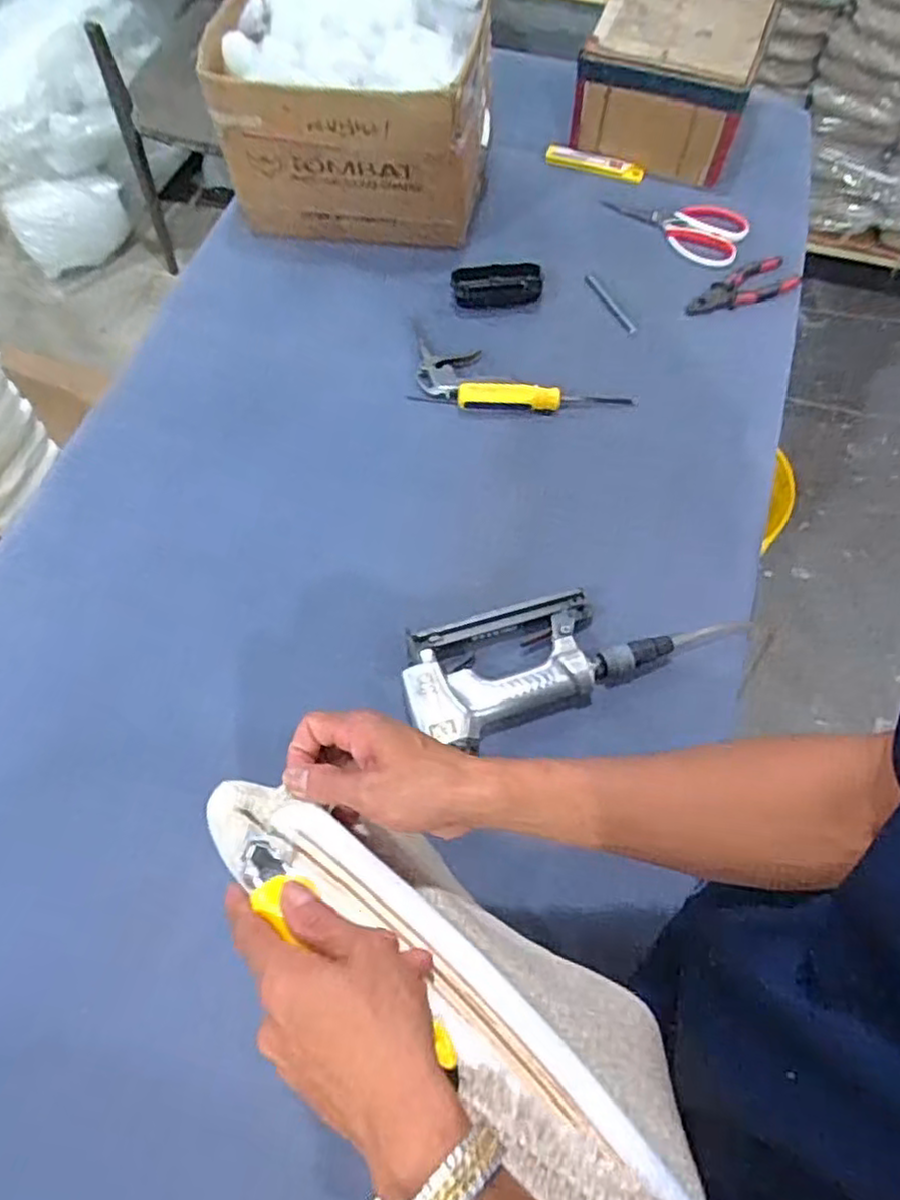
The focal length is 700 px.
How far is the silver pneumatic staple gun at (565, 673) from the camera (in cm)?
66.0
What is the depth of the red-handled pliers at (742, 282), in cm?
87.5
